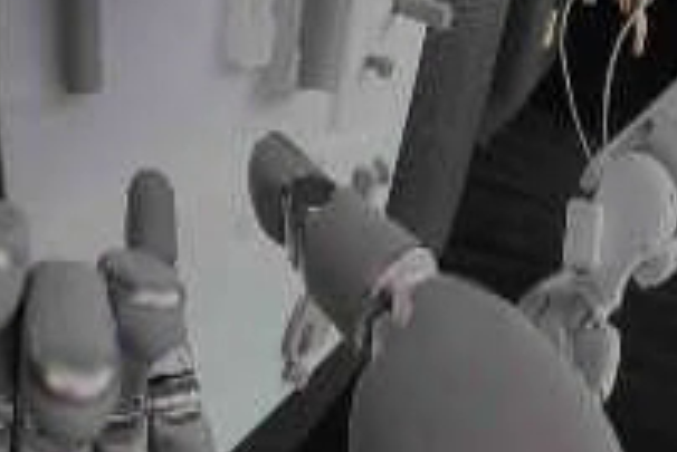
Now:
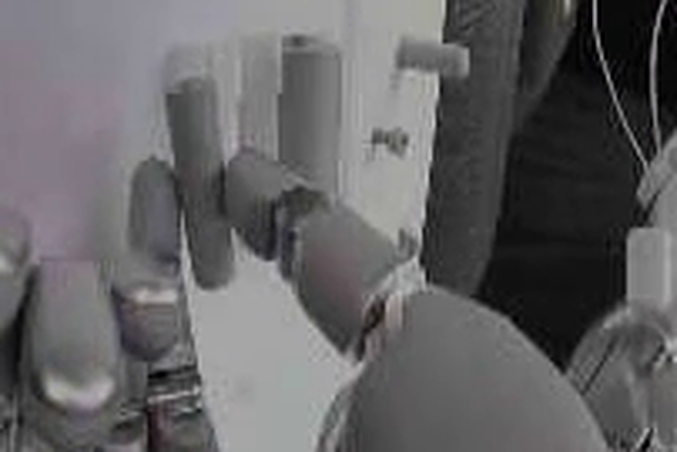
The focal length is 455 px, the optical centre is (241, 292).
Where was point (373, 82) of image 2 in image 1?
[371, 18]
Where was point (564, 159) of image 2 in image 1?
[528, 184]
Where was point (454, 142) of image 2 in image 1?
[430, 109]
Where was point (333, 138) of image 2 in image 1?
[341, 28]
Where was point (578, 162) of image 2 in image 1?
[541, 190]
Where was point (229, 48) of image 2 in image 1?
out of view
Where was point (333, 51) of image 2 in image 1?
out of view
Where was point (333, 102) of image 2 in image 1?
out of view
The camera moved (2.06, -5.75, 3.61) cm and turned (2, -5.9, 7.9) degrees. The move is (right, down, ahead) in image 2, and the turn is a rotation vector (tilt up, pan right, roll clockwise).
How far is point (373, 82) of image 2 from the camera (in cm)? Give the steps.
Same point in image 1: (371, 18)
Lens distortion: too large to triangulate
Estimated depth ≈ 24.3 cm
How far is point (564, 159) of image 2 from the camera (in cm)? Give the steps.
Same point in image 1: (528, 184)
Lens distortion: too large to triangulate
Estimated depth ≈ 164.7 cm
